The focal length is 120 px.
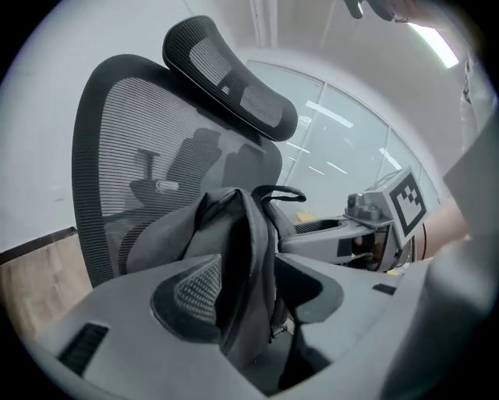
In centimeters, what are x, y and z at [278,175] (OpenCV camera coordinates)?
(10.6, -8.3, 41.2)

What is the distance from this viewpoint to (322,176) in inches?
46.65

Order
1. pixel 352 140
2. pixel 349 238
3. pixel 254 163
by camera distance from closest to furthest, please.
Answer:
pixel 349 238 < pixel 254 163 < pixel 352 140

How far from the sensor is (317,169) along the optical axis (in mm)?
1181

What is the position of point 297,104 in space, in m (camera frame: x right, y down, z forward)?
(0.558, -1.090, 1.092)

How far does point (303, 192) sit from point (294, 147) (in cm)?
50.4

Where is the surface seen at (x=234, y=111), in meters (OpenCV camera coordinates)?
(-0.032, -0.189, 0.220)

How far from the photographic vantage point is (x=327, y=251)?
10.6 centimetres

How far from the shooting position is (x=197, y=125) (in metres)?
0.205

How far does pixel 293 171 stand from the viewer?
1.231 meters

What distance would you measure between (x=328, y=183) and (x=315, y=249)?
136.9 cm

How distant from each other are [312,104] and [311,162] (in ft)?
2.330

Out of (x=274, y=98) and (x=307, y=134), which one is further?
(x=307, y=134)

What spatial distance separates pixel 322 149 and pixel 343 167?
0.328m

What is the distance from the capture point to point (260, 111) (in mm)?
254

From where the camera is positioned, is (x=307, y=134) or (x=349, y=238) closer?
(x=349, y=238)

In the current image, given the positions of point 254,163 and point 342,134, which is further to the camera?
point 342,134

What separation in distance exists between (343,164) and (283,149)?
0.742m

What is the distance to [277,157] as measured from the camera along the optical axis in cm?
38.7

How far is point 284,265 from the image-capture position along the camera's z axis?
0.094 metres

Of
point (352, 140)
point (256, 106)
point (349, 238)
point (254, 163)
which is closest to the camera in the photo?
point (349, 238)

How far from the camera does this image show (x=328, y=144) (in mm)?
1116

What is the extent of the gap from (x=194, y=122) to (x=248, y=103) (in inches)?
5.16
